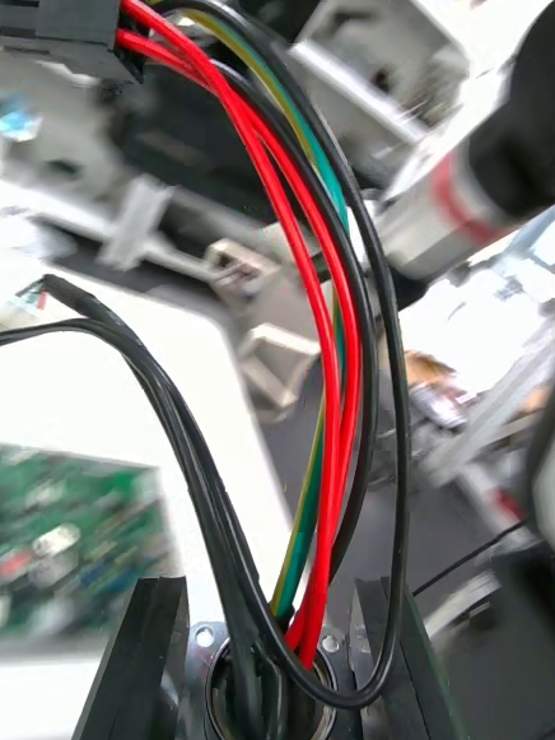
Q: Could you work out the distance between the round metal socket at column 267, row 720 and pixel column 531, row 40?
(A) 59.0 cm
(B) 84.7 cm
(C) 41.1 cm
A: (C)
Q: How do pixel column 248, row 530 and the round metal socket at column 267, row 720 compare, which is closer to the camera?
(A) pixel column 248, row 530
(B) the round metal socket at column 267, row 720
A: (B)
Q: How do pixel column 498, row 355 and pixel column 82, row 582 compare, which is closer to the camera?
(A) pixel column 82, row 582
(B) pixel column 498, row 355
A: (A)
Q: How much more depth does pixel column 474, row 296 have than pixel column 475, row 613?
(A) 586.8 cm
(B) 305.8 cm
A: (B)
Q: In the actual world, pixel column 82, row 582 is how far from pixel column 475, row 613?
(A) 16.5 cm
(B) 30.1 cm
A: (B)
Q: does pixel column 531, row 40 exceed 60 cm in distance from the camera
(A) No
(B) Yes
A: (A)
